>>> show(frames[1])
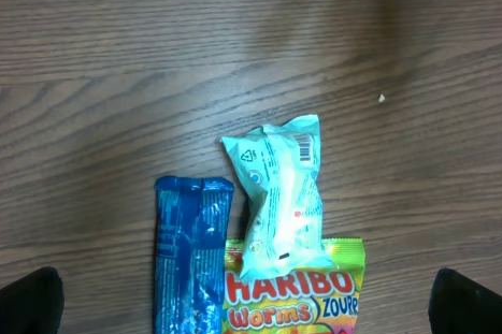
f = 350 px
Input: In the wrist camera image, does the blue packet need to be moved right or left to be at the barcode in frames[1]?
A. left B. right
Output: B
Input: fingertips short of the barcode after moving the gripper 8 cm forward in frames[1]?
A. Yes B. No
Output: A
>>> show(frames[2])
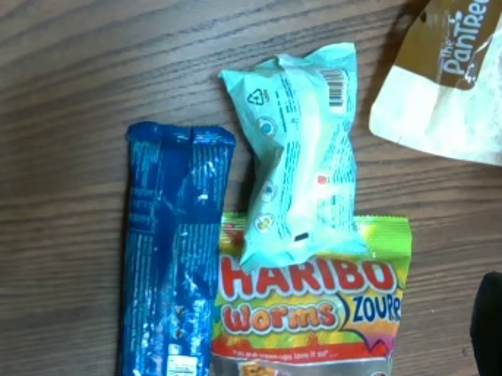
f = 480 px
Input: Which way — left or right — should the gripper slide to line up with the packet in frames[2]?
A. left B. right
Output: B
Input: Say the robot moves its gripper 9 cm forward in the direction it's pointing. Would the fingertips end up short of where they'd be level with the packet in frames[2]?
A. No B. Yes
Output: B
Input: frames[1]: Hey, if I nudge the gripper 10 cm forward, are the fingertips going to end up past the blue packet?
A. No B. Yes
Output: A
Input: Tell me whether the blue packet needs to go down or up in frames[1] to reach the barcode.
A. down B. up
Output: B
